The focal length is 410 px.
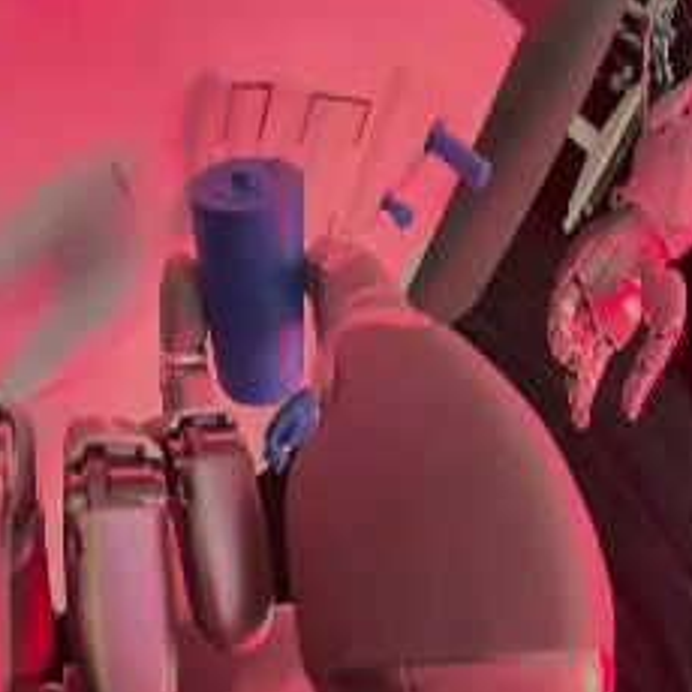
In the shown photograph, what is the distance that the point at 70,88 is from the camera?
0.090 meters

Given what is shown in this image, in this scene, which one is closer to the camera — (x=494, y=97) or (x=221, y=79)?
(x=221, y=79)

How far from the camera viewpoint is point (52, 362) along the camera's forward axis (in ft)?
0.438

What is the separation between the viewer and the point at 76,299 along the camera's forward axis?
0.129m

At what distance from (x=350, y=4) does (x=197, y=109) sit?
7.6 centimetres

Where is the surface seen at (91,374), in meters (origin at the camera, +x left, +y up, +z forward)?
(0.111, -0.009, 0.154)

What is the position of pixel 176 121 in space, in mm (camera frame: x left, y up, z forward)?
(56, 63, 124)

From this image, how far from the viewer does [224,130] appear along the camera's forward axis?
0.130m

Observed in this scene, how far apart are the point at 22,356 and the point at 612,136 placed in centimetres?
178.6

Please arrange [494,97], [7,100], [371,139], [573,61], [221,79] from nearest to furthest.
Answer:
1. [7,100]
2. [221,79]
3. [371,139]
4. [494,97]
5. [573,61]

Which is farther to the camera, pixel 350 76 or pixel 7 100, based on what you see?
pixel 350 76

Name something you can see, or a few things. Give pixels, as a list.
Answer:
- upright blue cylinder (254, 275)

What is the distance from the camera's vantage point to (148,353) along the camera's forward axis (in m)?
0.176

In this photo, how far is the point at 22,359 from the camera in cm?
12.1

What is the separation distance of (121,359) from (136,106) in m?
0.093

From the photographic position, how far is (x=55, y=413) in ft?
0.483

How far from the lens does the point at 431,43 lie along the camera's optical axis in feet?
0.671

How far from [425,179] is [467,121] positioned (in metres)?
0.056
